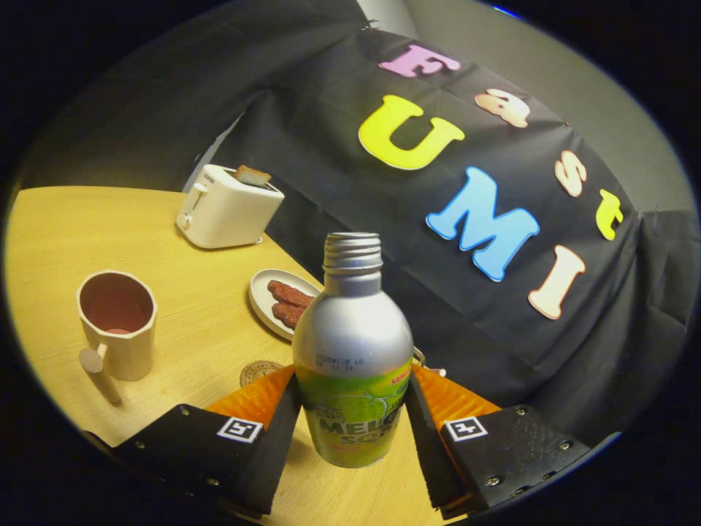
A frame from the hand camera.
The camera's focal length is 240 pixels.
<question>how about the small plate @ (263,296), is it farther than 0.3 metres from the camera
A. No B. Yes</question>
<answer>B</answer>
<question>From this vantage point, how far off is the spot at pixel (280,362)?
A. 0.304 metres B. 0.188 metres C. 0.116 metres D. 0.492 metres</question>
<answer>A</answer>
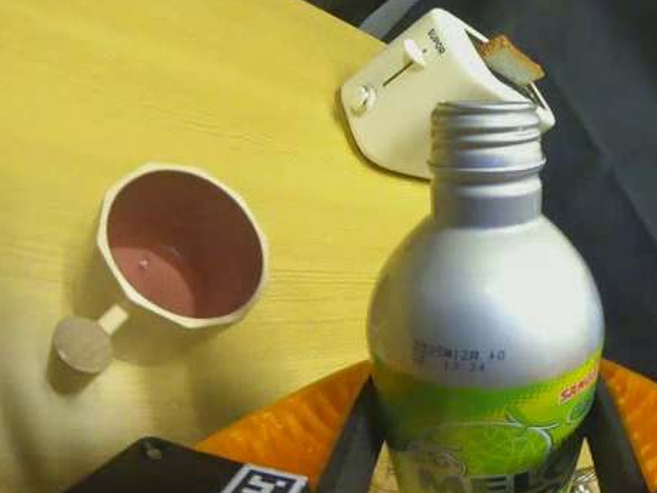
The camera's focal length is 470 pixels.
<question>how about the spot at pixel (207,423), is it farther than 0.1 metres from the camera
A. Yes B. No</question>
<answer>A</answer>
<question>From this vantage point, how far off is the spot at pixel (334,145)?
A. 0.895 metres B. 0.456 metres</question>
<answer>B</answer>
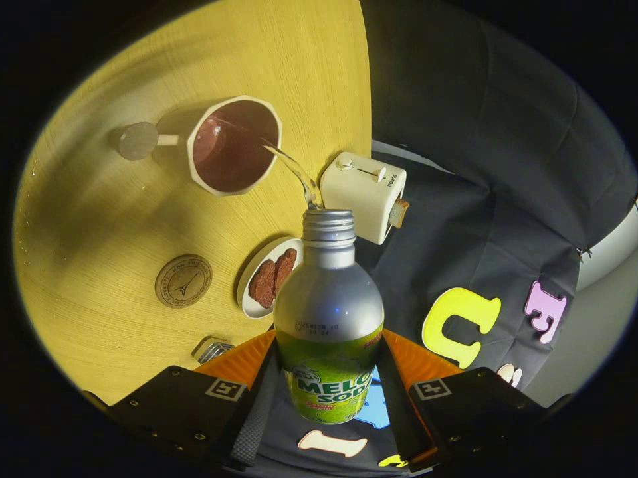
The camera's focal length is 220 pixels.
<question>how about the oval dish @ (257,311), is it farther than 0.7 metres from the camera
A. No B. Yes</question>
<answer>A</answer>
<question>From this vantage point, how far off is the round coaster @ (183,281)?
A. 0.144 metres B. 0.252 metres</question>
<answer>B</answer>
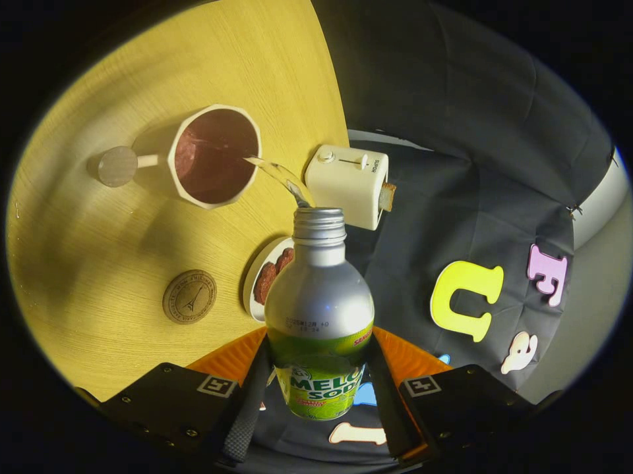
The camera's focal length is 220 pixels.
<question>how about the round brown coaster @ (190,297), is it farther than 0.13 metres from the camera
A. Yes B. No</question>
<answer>A</answer>
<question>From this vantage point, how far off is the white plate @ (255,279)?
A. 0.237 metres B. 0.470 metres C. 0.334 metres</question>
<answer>C</answer>
